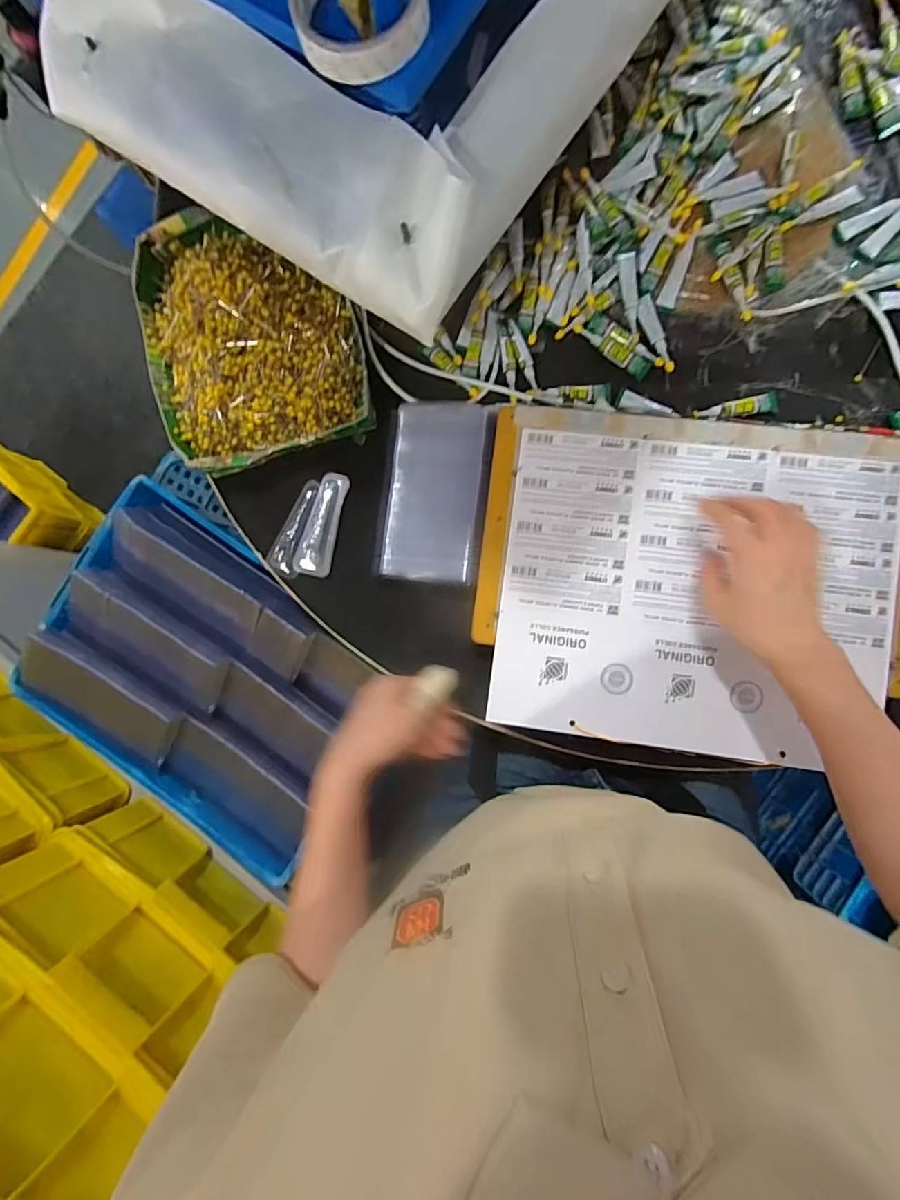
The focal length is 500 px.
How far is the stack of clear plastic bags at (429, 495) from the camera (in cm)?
48.6
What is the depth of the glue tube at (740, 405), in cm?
46.9
